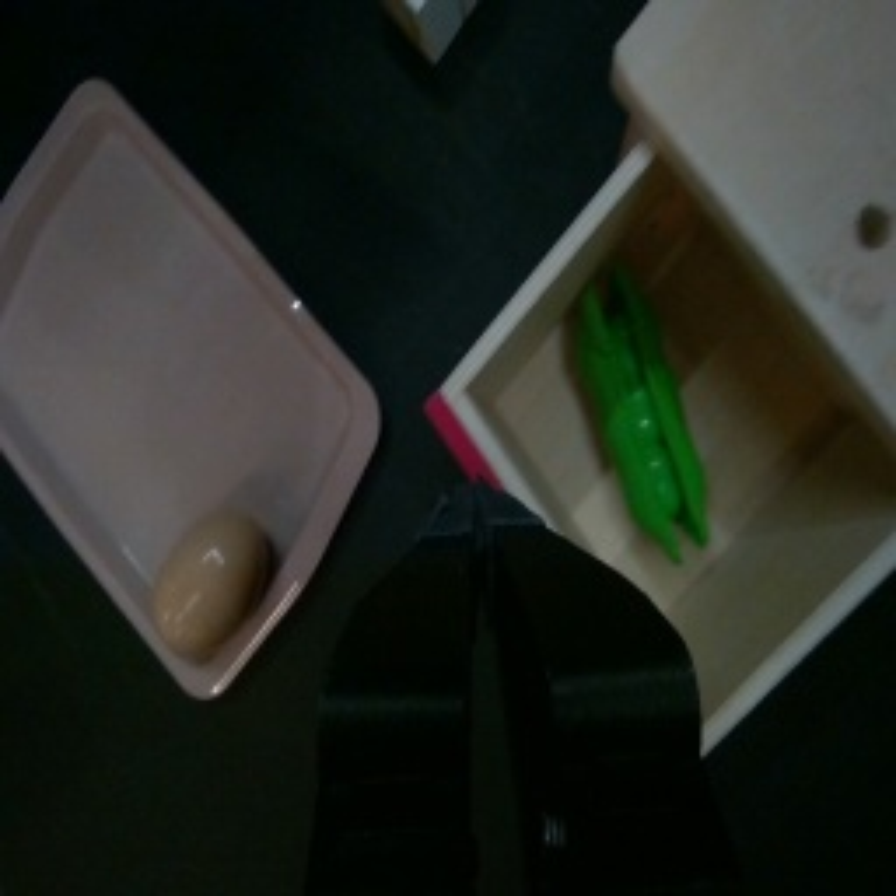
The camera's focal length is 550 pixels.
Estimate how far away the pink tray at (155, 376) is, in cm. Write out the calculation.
Actual size ≈ 17.4 cm
Edge pixels: (29, 489), (281, 283)
Size in the image = √((281 - 29)² + (489 - 283)²) = 325 px
Distance = focal length × actual size / size in the image = 550 × 17.4 / 325 = 29.4 cm
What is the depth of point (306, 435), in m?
0.291
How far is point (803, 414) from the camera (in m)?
0.247
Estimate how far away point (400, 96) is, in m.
0.294
